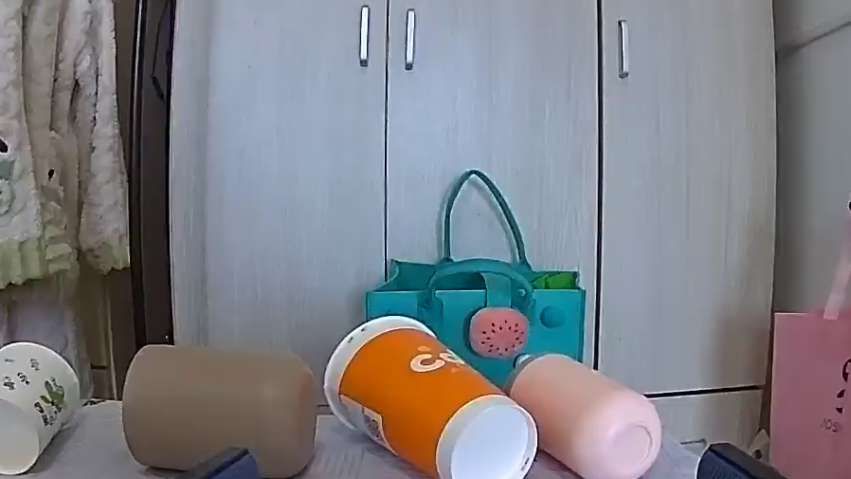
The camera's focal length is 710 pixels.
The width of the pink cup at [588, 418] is 58 millimeters.
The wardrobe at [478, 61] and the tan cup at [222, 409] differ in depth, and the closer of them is the tan cup.
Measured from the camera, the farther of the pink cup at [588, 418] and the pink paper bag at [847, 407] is the pink paper bag.
